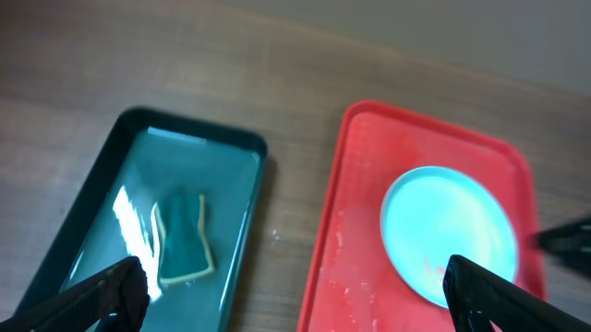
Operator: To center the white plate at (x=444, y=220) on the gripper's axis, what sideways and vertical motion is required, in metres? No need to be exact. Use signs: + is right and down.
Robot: (0.20, 0.17)
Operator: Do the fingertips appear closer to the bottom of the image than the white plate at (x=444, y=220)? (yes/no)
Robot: Yes
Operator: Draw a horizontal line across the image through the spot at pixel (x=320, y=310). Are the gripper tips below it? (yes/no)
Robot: No
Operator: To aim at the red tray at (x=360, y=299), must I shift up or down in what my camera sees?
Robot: down
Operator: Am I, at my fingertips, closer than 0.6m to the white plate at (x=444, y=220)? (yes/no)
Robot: Yes
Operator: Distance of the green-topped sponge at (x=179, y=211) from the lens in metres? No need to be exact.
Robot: 0.33
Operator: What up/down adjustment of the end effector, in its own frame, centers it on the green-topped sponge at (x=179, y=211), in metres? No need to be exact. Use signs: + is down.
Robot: 0.12
